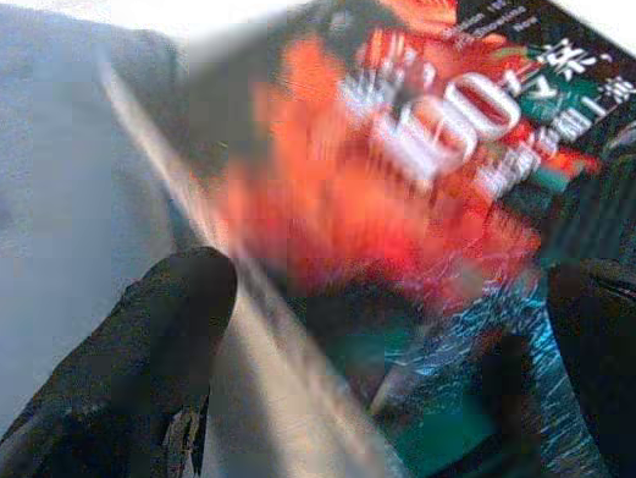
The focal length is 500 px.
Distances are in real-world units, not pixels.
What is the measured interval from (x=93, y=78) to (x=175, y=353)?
0.14 metres

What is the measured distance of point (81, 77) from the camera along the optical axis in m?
0.17

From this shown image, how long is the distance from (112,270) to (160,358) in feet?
0.27

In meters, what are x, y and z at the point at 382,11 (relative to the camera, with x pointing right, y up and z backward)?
(0.022, 0.076, -0.166)

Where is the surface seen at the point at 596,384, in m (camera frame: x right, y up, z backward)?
(0.047, -0.025, -0.081)

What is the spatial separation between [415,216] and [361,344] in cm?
3.4

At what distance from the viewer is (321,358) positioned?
11.5 centimetres

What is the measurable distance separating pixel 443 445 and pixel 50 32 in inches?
7.27

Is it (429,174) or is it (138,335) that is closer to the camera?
(138,335)

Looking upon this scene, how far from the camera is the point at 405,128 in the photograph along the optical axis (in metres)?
0.14

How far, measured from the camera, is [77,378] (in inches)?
2.52

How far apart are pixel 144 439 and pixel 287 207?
74 mm

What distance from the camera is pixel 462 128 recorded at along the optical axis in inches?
5.20

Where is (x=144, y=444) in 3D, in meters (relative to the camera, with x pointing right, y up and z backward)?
(-0.023, -0.027, -0.066)

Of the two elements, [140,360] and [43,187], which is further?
[43,187]

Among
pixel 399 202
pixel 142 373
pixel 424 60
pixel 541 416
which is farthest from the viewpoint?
pixel 424 60

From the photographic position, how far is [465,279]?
0.11 meters

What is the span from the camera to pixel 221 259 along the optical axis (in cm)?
9.7

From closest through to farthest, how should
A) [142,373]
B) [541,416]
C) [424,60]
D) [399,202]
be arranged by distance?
[142,373], [541,416], [399,202], [424,60]

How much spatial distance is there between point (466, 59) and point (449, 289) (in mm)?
74

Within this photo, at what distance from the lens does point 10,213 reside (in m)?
0.13

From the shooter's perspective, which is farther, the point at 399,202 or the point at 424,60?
the point at 424,60

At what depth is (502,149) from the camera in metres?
0.13
